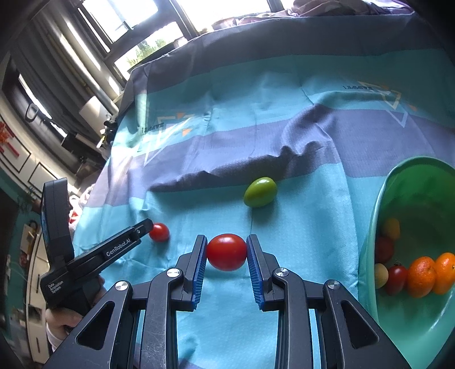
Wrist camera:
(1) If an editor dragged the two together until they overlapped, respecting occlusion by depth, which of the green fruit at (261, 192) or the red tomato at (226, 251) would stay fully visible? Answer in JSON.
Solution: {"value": "the red tomato"}
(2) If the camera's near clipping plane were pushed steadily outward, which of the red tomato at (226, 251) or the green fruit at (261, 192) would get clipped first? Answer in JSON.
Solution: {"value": "the red tomato"}
